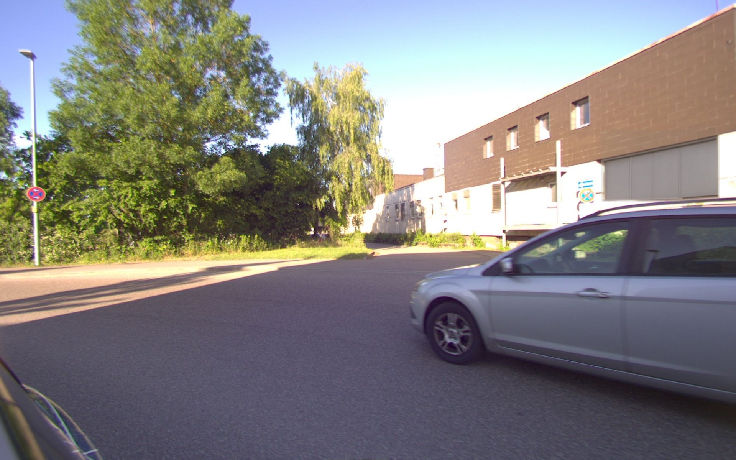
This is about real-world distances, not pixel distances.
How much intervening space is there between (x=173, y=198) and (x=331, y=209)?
447 inches

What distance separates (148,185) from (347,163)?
10.9 m

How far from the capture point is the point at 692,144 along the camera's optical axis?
12869 mm

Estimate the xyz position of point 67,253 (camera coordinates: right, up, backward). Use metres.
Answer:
(-13.19, -1.06, -17.10)

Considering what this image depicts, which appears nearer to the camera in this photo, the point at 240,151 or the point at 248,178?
the point at 248,178

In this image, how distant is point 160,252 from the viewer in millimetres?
18153

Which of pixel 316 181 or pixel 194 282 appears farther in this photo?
pixel 316 181

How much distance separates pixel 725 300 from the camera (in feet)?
7.88

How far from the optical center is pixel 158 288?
31.8 ft

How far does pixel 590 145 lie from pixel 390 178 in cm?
1208

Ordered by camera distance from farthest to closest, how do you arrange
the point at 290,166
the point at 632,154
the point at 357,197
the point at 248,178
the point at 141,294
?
the point at 357,197 > the point at 290,166 > the point at 248,178 > the point at 632,154 > the point at 141,294

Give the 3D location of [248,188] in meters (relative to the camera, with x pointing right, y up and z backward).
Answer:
(-5.91, 2.00, -19.81)

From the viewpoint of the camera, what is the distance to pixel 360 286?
8.89 metres

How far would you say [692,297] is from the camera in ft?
8.26

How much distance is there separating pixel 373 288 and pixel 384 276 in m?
1.88

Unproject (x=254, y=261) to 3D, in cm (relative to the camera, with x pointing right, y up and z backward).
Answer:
(-469, -138, -1660)

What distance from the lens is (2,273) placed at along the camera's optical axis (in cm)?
1370

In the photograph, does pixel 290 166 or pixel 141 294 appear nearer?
pixel 141 294

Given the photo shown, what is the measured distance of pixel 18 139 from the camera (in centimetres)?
1665

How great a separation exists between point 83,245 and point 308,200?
1159 centimetres

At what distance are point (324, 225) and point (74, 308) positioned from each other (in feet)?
60.7

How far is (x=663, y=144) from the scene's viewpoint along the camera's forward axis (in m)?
13.4

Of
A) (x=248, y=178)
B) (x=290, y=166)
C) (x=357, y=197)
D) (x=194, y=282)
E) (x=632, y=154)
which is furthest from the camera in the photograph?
(x=357, y=197)
